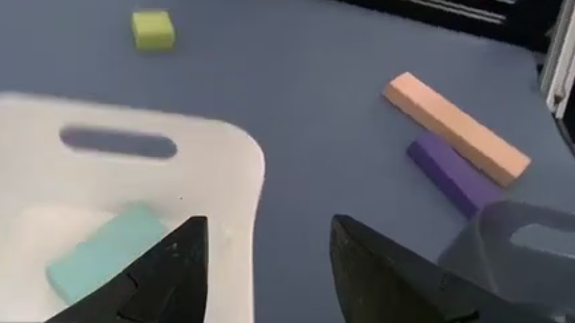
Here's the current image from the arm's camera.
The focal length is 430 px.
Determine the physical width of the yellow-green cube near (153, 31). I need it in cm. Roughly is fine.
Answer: 3 centimeters.
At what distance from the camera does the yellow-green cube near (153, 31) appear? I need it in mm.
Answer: 346 millimeters.
